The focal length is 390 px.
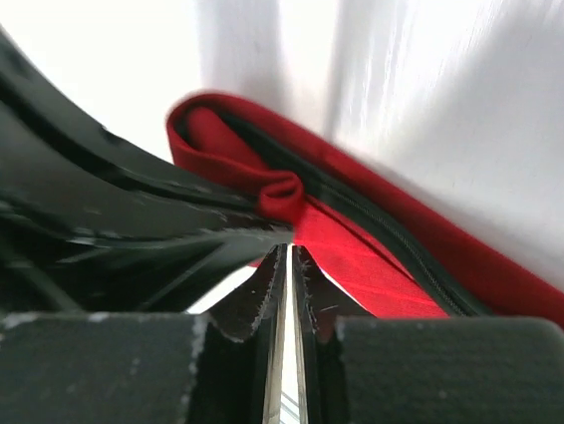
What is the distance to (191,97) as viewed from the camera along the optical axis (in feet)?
0.566

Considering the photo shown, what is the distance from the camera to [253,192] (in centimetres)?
16.4

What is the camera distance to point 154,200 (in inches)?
4.61

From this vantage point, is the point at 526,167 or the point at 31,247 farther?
the point at 526,167

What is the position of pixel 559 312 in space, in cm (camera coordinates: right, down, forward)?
(9.5, 3.4, 12.7)

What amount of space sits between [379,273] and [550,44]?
0.331ft

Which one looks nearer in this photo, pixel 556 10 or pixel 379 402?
pixel 379 402

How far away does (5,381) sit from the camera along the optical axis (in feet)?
0.096

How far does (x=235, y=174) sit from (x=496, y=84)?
10.0cm

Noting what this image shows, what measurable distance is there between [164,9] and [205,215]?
125 millimetres

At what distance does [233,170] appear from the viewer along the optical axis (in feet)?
0.531

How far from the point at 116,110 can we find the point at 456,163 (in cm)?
22.8

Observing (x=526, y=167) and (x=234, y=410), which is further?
(x=526, y=167)

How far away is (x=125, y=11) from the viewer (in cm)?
21.3

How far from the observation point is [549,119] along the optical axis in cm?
10.7

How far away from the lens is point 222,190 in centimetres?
14.6

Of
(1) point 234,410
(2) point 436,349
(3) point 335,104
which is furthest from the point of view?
(3) point 335,104

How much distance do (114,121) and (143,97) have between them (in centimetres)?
5.0

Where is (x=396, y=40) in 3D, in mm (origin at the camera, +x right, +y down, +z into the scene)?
(38, -57, 125)

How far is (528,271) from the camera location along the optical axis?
0.424 feet

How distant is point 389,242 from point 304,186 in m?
0.043

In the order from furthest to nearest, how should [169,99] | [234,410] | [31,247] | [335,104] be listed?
[169,99] > [335,104] > [31,247] > [234,410]

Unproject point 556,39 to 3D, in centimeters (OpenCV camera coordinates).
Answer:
(7.3, -4.6, 9.8)
